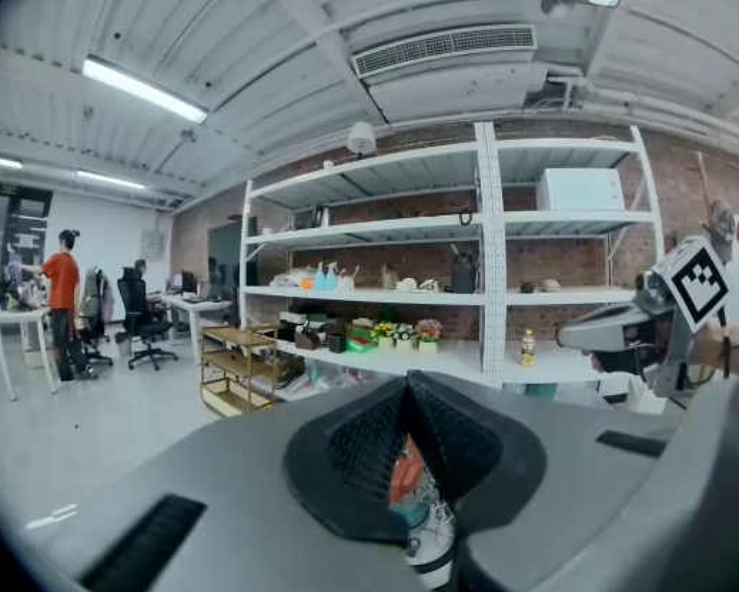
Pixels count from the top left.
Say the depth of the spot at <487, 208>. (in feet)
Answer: I'd say 3.0 feet.
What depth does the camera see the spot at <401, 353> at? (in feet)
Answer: Roughly 4.7 feet.
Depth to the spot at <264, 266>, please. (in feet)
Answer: It's roughly 8.4 feet from the lens.
